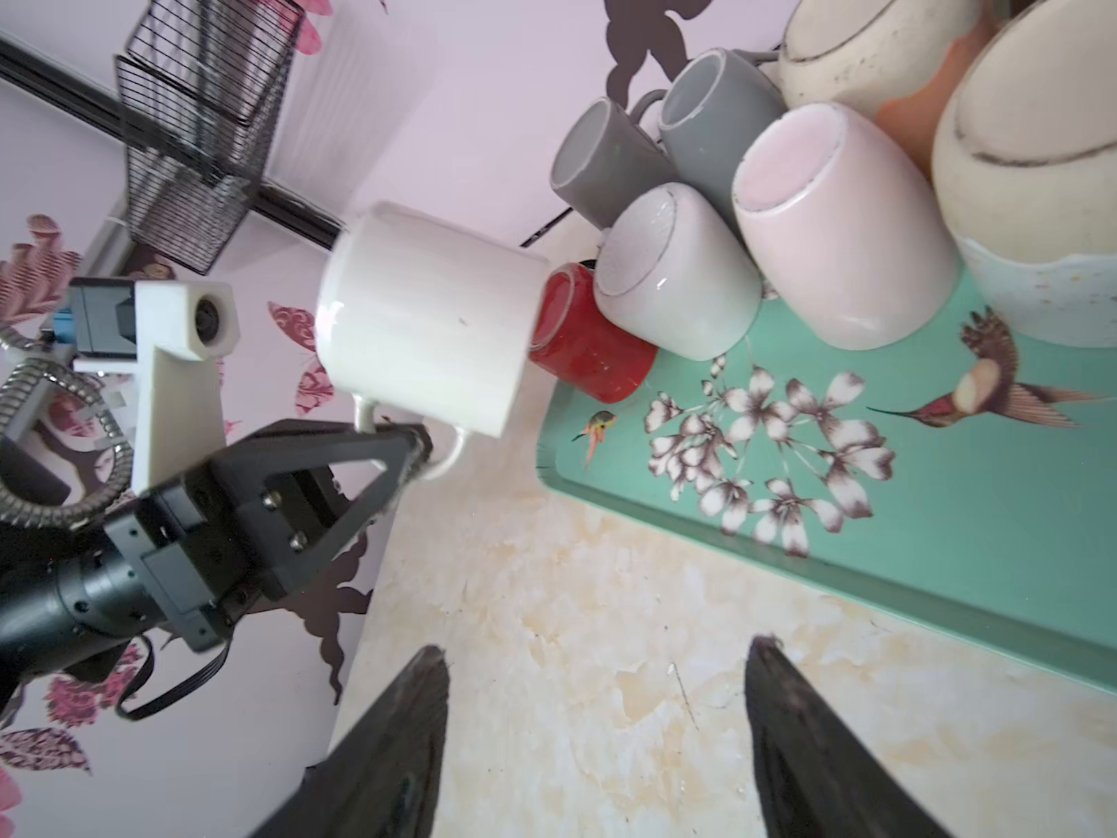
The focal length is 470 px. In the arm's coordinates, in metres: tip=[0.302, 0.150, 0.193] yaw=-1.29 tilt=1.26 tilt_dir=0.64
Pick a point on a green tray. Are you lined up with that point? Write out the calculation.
Green tray: at (1084, 548)
Where the gripper would land if lowered vertically: (926, 725)
Gap right in the image ≈ 0.073 m
Gap up in the image ≈ 0.049 m
Image right, in the arm's axes = (cos(yaw), sin(yaw)) = (cos(-1.29), sin(-1.29)) = (0.277, -0.961)
Image up, in the arm's axes = (-sin(yaw), cos(yaw)) = (0.961, 0.277)
Move = gap right × image right + gap up × image up = 0.073 × (0.277, -0.961) + 0.049 × (0.961, 0.277) = (0.067, -0.057) m
Goal = tip + move = (0.302, 0.150) + (0.067, -0.057) = (0.369, 0.093) m
Length of the move = √(0.067² + (-0.057)²) = 0.088 m
Lined up (within 0.02 m)? 0.088 ≥ 0.02, so no
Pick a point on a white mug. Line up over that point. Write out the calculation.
White mug: at (428, 295)
Where the gripper would land if lowered vertically: (926, 725)
Gap right in the image ≈ -0.063 m
Gap up in the image ≈ 0.129 m
Image right, in the arm's axes = (cos(yaw), sin(yaw)) = (cos(-1.29), sin(-1.29)) = (0.277, -0.961)
Image up, in the arm's axes = (-sin(yaw), cos(yaw)) = (0.961, 0.277)
Move = gap right × image right + gap up × image up = -0.063 × (0.277, -0.961) + 0.129 × (0.961, 0.277) = (0.107, 0.096) m
Goal = tip + move = (0.302, 0.150) + (0.107, 0.096) = (0.409, 0.246) m
Length of the move = √(0.107² + 0.096²) = 0.144 m
Lined up before moving (within 0.02 m)? 0.144 ≥ 0.02, so no
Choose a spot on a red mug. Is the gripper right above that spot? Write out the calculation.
Red mug: at (595, 356)
Where the gripper would land if lowered vertically: (926, 725)
Gap right in the image ≈ -0.130 m
Gap up in the image ≈ 0.233 m
Image right, in the arm's axes = (cos(yaw), sin(yaw)) = (cos(-1.29), sin(-1.29)) = (0.277, -0.961)
Image up, in the arm's axes = (-sin(yaw), cos(yaw)) = (0.961, 0.277)
Move = gap right × image right + gap up × image up = -0.130 × (0.277, -0.961) + 0.233 × (0.961, 0.277) = (0.188, 0.189) m
Goal = tip + move = (0.302, 0.150) + (0.188, 0.189) = (0.490, 0.339) m
Length of the move = √(0.188² + 0.189²) = 0.267 m
Lined up (within 0.02 m)? 0.267 ≥ 0.02, so no
